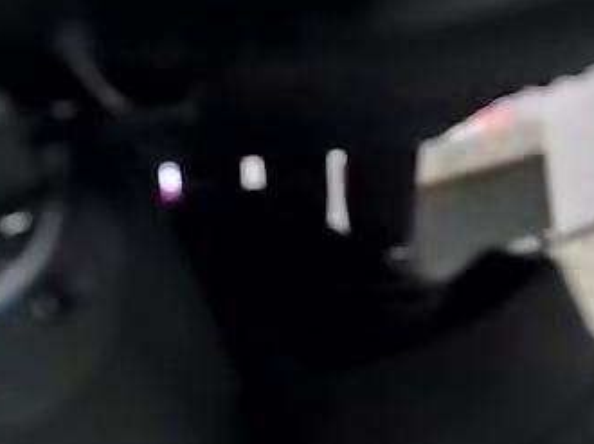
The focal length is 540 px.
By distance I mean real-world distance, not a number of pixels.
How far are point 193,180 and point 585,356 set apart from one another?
66 mm

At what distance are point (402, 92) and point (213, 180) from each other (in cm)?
3.9

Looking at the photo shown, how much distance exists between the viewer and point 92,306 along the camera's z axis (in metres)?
0.06

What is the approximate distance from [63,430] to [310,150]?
4.7cm

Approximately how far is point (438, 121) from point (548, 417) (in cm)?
4.3

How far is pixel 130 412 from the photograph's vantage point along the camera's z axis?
64 millimetres

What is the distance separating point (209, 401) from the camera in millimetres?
73

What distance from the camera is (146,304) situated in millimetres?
67

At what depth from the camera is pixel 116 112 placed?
0.07 metres

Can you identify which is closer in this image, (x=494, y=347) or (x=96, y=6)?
(x=96, y=6)

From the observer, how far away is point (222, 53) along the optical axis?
0.06 metres

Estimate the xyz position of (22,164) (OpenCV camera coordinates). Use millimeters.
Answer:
(-30, -6, 60)

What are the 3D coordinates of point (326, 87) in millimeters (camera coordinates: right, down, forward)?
(3, -16, 63)

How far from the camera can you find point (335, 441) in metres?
0.07

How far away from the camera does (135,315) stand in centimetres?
6.5

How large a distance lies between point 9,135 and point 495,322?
65 millimetres

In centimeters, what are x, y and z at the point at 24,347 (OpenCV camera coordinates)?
(-2.9, 1.3, 5.8)

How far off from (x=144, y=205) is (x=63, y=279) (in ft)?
0.05

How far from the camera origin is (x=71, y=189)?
0.204ft
